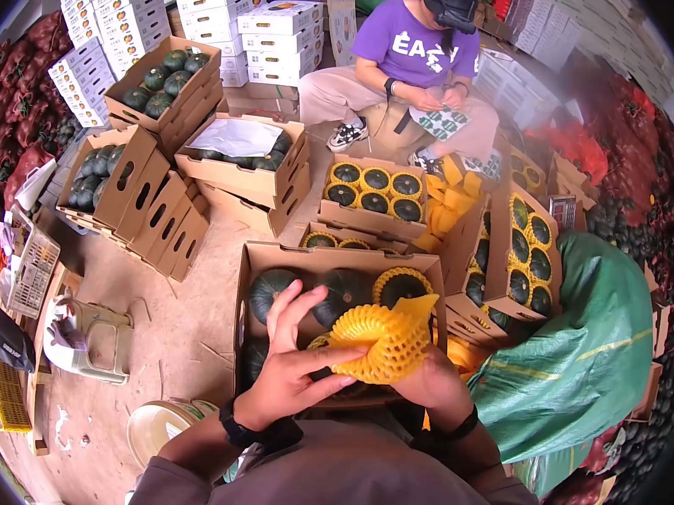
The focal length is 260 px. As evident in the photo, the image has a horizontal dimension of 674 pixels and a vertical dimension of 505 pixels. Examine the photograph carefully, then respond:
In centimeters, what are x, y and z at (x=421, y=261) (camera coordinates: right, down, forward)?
(15.4, 1.7, 45.3)

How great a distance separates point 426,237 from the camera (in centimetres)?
90.5

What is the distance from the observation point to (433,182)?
92.7cm

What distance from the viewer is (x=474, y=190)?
936 mm

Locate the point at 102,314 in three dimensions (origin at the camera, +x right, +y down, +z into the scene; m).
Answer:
(-0.772, 0.211, 0.575)

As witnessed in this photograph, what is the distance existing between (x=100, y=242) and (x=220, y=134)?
0.73 meters

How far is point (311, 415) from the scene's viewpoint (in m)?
0.37

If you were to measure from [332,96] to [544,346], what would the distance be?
97.0cm

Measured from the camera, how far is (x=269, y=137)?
705 millimetres

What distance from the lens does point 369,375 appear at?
0.21m

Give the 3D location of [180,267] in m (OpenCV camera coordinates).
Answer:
(-0.538, 0.053, 0.775)

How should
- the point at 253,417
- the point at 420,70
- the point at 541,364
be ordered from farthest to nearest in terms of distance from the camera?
the point at 420,70
the point at 541,364
the point at 253,417

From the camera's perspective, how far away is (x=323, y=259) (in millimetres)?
426

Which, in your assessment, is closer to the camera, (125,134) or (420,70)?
(125,134)

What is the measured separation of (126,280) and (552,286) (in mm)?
1444

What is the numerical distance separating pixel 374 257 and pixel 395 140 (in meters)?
0.81

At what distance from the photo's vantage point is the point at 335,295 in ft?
1.35

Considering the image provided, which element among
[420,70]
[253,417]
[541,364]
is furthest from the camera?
[420,70]

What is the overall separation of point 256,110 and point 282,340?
4.262 ft

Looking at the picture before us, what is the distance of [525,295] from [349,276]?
436 mm

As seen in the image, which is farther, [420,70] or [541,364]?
[420,70]

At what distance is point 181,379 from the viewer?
66.1 cm

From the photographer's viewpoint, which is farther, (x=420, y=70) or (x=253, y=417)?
(x=420, y=70)
